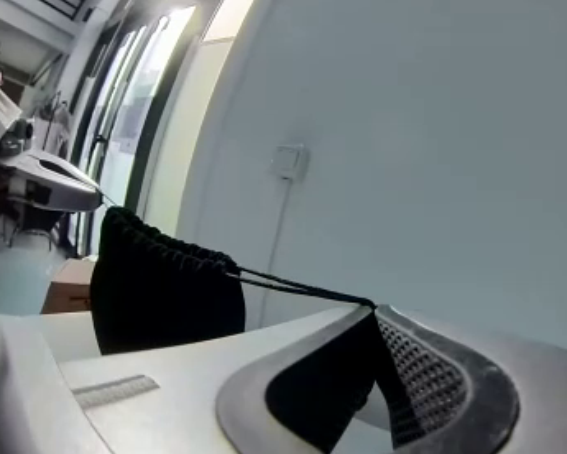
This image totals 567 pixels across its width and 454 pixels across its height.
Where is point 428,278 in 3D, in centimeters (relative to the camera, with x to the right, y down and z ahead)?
(29.6, 12.2, 46.4)

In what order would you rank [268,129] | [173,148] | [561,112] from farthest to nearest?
[173,148]
[268,129]
[561,112]

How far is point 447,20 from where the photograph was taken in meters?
0.402

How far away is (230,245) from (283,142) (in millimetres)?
333

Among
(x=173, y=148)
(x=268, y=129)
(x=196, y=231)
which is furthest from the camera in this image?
(x=173, y=148)

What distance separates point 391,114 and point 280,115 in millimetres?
321

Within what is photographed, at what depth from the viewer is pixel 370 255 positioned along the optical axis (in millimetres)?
533

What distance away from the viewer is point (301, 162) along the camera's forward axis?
2.057 feet

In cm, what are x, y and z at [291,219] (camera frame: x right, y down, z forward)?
(2.0, -1.8, 64.7)

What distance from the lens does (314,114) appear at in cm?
61.5

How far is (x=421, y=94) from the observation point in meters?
0.457

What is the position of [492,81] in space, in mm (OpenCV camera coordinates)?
(456, -330, 360)

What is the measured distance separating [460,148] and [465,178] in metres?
0.069

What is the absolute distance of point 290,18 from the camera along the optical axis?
676 mm

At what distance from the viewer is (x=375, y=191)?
0.526m

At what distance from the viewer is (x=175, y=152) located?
1.530 m

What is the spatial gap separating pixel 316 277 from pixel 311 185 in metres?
0.228

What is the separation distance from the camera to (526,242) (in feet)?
1.133

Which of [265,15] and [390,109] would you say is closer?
[390,109]

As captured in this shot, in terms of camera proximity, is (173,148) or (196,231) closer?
(196,231)

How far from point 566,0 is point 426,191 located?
733 millimetres

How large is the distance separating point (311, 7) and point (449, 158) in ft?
2.236

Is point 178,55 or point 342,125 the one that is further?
point 178,55
